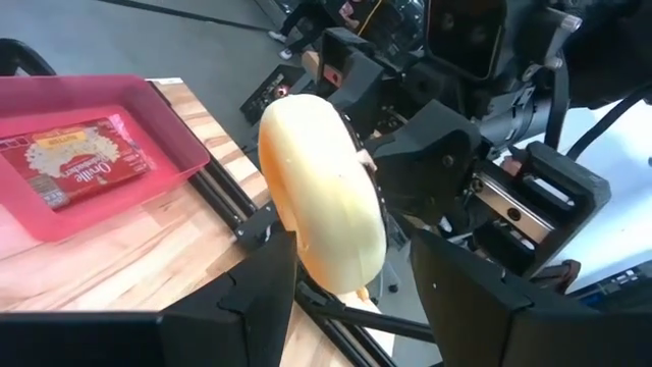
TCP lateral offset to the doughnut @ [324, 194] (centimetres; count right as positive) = -1
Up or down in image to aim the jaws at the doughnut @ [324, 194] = up
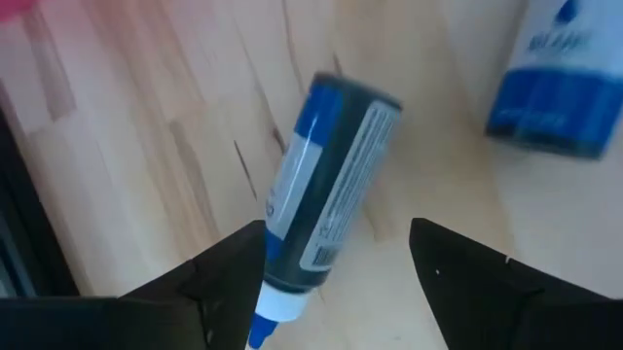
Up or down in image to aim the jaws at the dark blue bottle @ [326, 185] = up
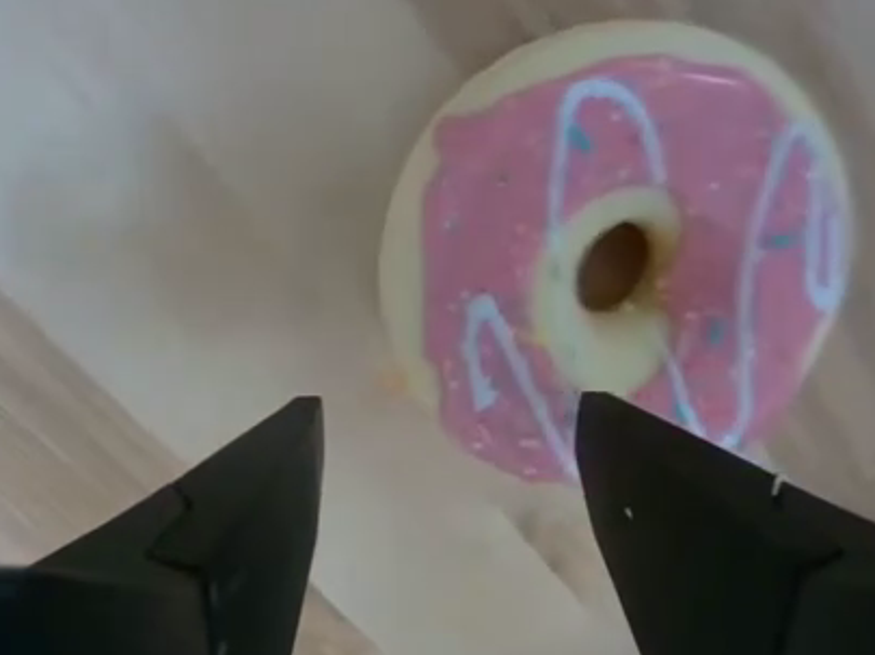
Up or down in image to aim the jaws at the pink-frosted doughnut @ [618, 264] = up
